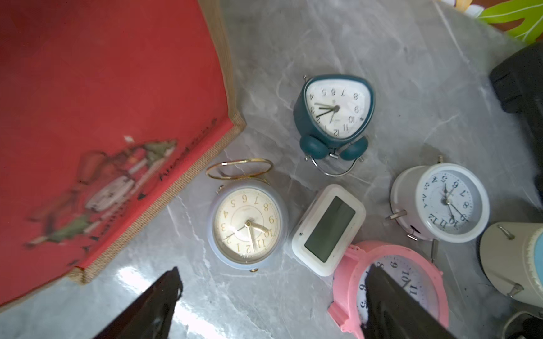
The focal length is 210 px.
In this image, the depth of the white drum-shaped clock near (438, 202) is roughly 24.4 cm.
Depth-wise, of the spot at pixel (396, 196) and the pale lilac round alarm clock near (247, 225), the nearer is the pale lilac round alarm clock near (247, 225).
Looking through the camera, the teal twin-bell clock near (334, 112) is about 24.9 cm away.
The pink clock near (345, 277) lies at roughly 22.6 cm from the camera.
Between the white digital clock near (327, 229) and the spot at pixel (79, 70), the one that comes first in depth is the spot at pixel (79, 70).
